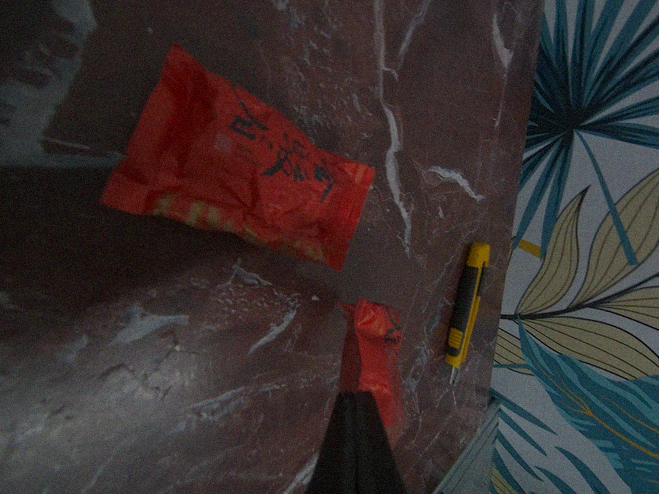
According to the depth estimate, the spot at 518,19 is 30.5cm from the camera.
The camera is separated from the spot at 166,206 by 10.2cm.
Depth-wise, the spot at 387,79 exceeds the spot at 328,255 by 4.0cm.
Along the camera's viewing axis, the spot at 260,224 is 11.3cm out.
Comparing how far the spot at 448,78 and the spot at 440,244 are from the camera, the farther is the spot at 440,244.
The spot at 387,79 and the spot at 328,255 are 12.4cm apart.
